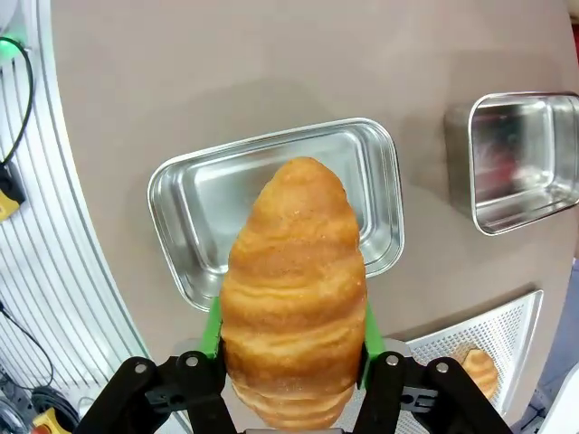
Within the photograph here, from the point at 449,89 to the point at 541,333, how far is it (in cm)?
42.2

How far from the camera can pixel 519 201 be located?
0.297 m

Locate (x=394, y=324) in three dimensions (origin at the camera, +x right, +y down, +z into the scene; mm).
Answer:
(119, 115, 349)

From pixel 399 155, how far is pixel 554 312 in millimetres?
398

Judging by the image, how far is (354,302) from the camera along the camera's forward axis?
10.8 centimetres

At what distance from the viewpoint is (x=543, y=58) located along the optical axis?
0.867 feet

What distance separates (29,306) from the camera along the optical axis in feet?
1.455

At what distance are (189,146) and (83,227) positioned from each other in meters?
0.268

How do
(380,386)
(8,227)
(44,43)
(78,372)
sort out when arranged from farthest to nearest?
(78,372), (8,227), (44,43), (380,386)

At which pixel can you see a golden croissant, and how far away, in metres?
(294, 298), 0.101 metres

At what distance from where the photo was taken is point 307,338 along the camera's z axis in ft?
0.333

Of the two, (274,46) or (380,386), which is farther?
(274,46)

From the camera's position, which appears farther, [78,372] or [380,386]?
[78,372]

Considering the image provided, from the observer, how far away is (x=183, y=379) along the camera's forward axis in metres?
0.091

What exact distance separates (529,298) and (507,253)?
0.345 feet

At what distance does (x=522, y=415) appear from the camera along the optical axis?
491 mm

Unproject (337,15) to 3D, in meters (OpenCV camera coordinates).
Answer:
(0.041, -0.180, 0.242)

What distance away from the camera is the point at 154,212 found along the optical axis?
0.218 metres
